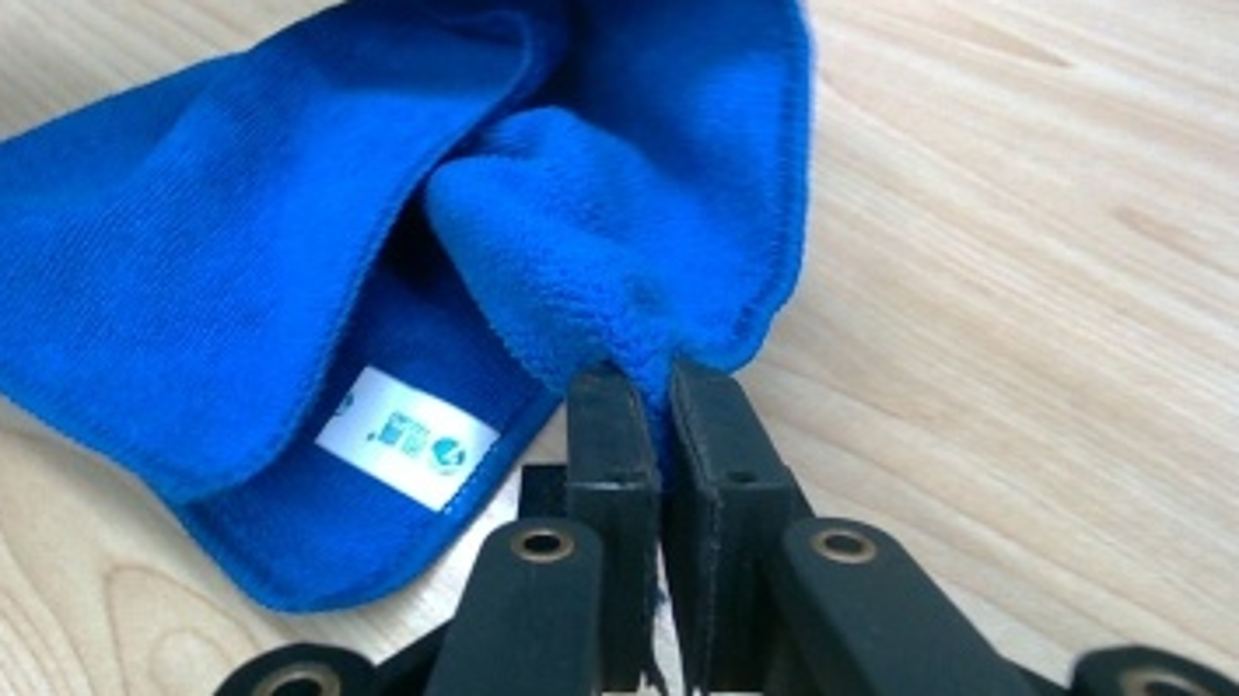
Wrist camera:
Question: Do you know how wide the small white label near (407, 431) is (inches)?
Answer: 0.8in.

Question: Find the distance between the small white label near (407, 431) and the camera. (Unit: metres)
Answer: 0.166m.

